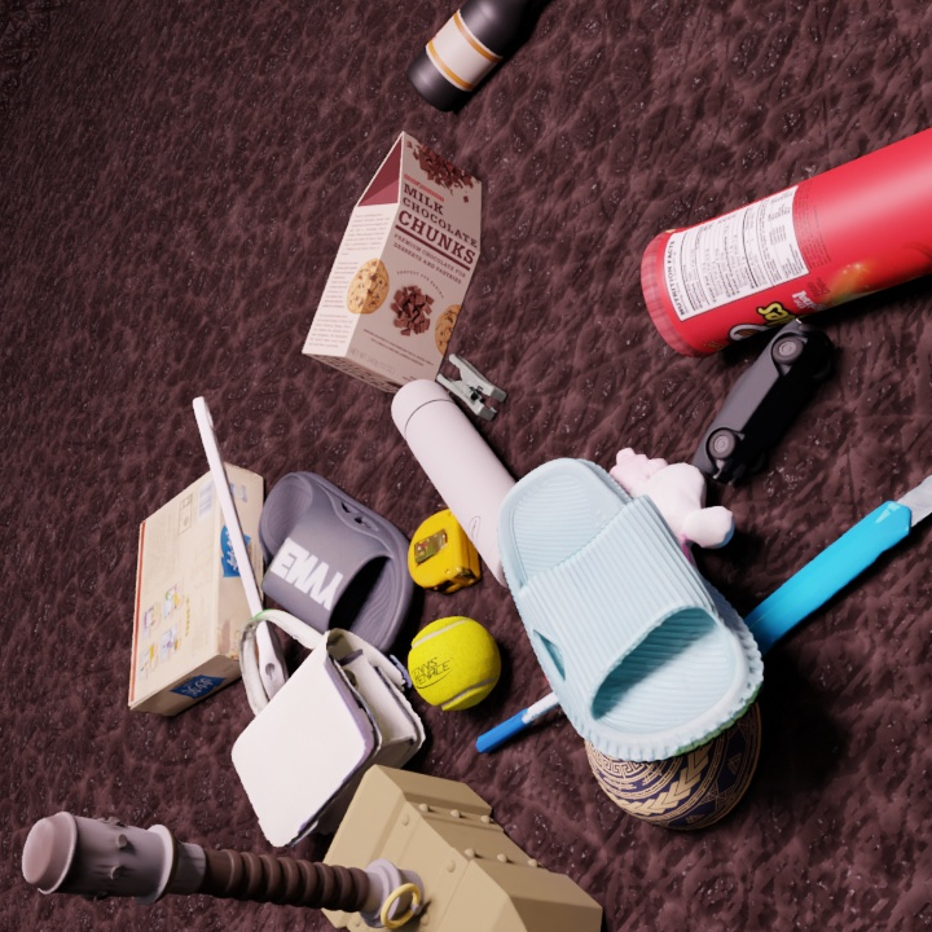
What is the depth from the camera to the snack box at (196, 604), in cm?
116.3
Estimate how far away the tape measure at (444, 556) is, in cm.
92.9
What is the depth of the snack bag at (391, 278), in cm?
104.0
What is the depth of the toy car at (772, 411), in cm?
73.6
